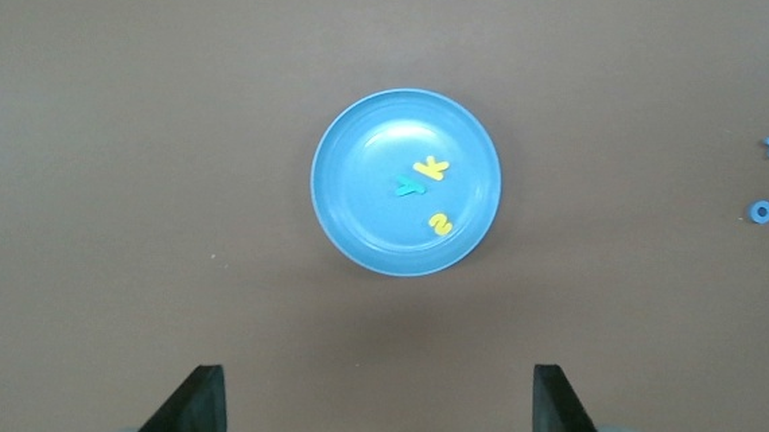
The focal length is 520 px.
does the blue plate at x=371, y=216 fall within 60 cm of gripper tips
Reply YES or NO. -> YES
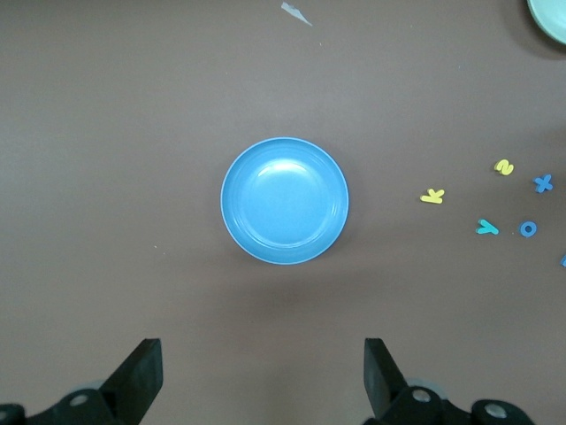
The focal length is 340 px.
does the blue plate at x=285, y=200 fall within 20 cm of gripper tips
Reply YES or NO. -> NO
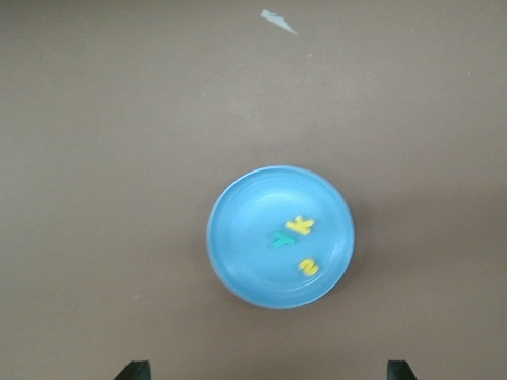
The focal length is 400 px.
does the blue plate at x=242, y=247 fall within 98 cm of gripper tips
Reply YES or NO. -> YES
